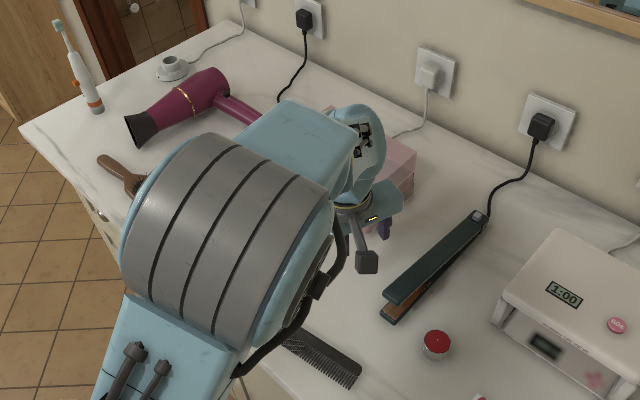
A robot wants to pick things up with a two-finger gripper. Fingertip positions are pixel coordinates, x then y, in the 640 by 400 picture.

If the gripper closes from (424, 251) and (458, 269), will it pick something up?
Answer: Yes

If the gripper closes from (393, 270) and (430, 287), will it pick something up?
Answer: No

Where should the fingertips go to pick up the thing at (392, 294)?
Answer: [[416, 257], [451, 276]]

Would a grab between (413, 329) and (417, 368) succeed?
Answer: No

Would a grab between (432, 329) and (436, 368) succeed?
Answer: Yes

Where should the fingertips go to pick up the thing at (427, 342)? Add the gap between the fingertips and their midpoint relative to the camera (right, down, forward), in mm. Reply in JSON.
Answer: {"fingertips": [[415, 342], [455, 355]], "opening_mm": 58, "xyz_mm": [165, 213, 750]}

